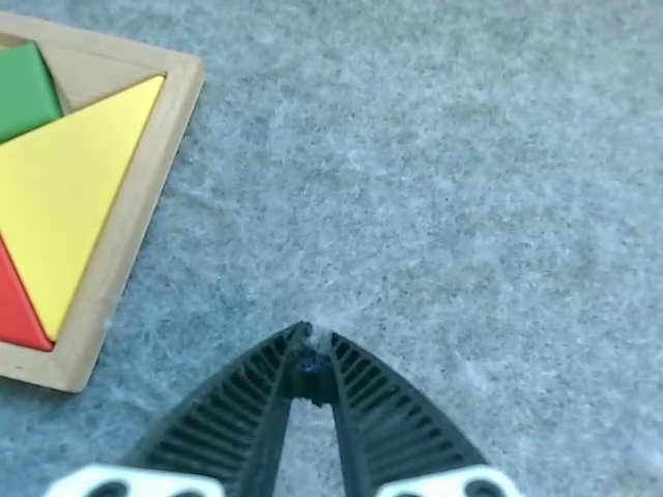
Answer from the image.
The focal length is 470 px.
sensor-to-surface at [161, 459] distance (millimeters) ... 83
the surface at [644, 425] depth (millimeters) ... 153
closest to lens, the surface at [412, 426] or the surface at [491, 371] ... surface at [412, 426]
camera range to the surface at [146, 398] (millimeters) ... 144
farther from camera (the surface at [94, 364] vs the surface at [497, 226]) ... surface at [497, 226]
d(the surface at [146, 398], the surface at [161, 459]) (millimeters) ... 68
